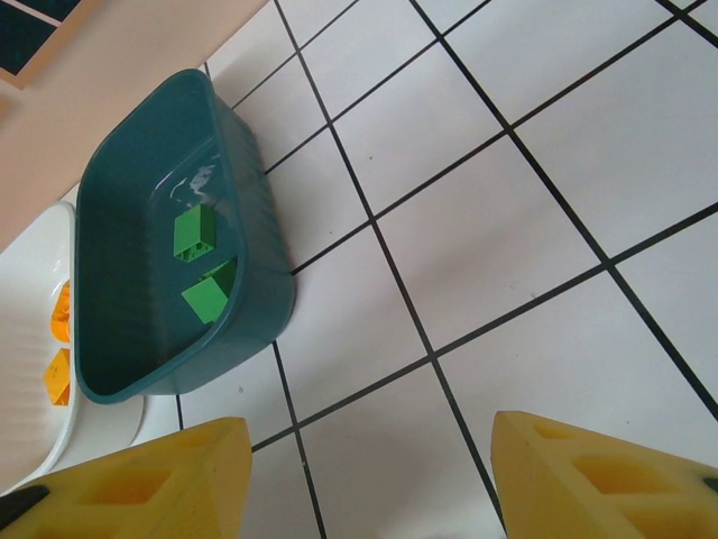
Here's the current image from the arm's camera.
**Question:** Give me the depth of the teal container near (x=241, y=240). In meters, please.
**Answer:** Estimated at 0.253 m.

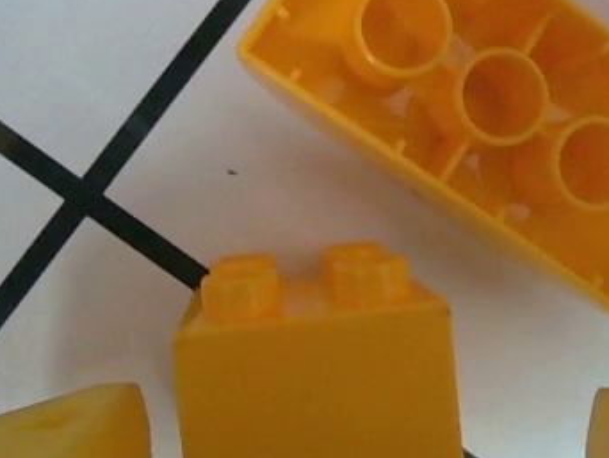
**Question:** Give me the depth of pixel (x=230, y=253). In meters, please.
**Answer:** Estimated at 0.111 m.

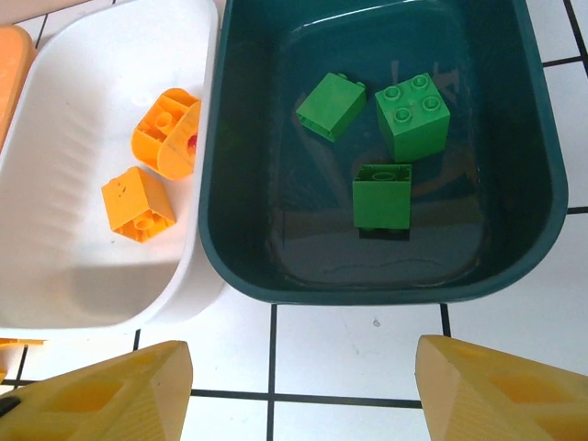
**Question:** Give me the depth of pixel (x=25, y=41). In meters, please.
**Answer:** Estimated at 0.299 m.

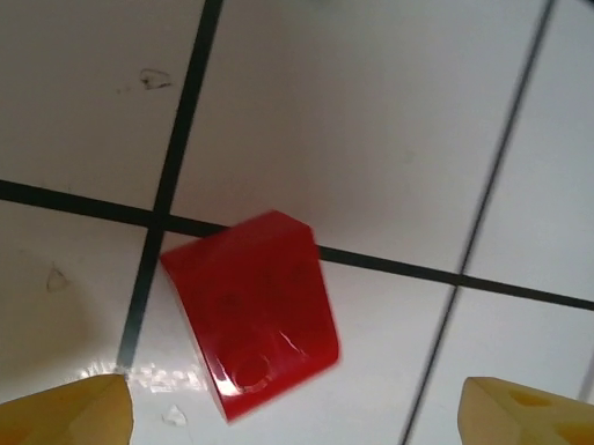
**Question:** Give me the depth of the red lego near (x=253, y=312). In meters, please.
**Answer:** Estimated at 0.097 m.

